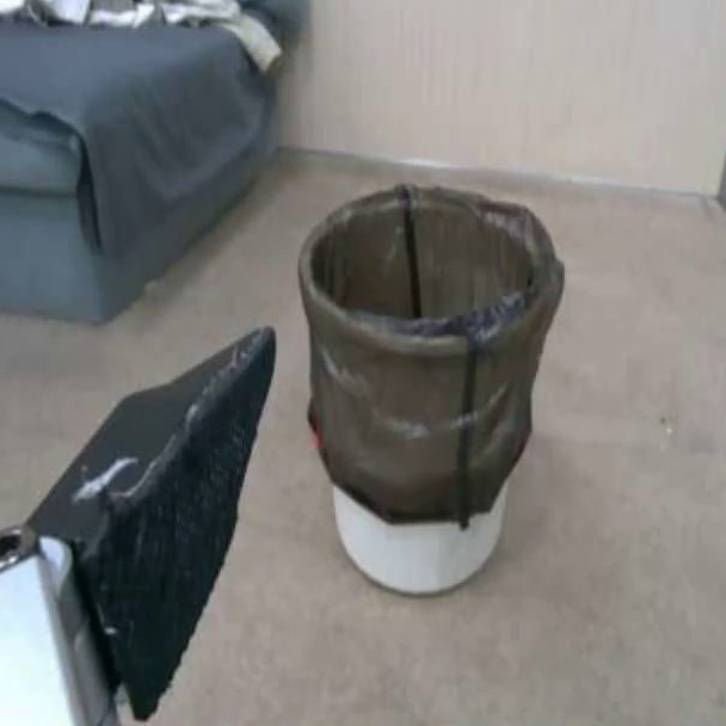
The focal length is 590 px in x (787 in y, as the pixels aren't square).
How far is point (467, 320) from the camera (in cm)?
47.1
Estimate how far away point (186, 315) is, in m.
0.951
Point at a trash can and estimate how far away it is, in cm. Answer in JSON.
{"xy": [423, 381], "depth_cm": 47.8}
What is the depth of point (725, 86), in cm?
143.3
